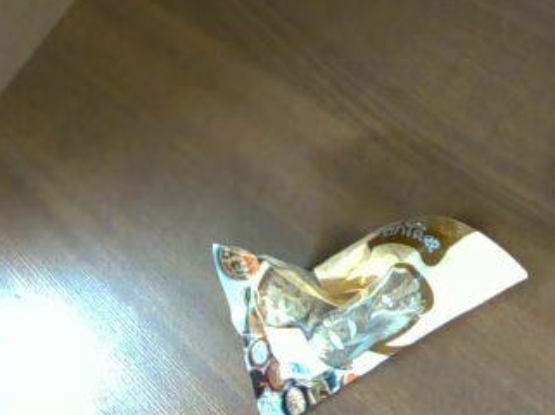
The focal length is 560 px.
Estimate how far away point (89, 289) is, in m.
0.490
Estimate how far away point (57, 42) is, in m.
0.576
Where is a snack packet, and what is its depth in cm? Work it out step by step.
Position in the image: (325, 320)
Edges: (242, 336), (510, 256)
Size in pixels = sqrt((510 - 242)**2 + (336 - 256)**2) = 280 px
Real size ~ 19.9 cm
Depth = focal length * real size / size in pixels = 560 * 19.9 / 280 = 39.8 cm
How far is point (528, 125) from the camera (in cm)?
44.5
